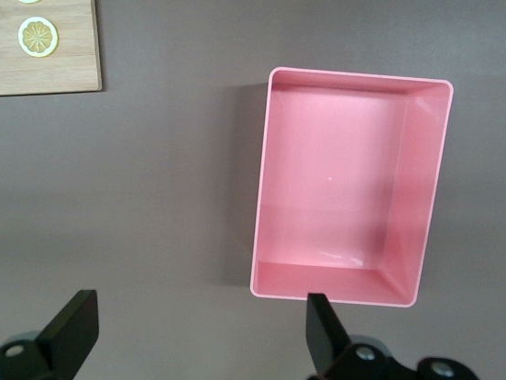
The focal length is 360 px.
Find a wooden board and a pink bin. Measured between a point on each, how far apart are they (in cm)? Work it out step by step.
Wooden board: at (9, 72), depth ≈ 55.6 cm
Pink bin: at (353, 141), depth ≈ 57.3 cm
Difference in the image plane ≈ 55.9 cm
Depth difference = 57.3 - 55.6 = 1.7 cm
Straight-line distance = √(difference in the image plane² + depth difference²) = √(55.9² + 1.7²) = 55.9 cm
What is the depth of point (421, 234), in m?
0.501
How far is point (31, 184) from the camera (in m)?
0.593
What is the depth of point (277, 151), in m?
0.577
